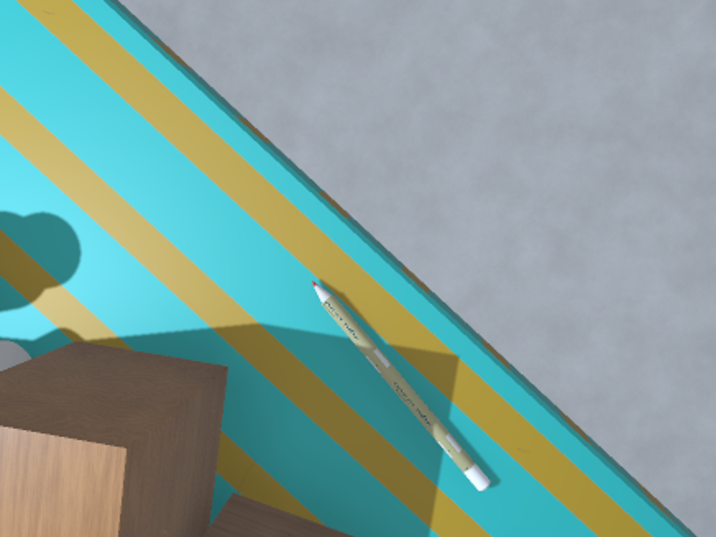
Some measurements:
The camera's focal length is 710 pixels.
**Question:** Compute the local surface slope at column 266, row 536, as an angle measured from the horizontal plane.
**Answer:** about 90°

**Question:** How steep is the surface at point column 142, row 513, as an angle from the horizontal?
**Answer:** about 90°

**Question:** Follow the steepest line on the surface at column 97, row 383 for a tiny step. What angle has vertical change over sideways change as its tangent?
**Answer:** about 90°

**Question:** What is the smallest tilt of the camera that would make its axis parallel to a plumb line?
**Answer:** about 8°

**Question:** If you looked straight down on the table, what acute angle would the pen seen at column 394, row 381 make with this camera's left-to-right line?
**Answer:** about 50°

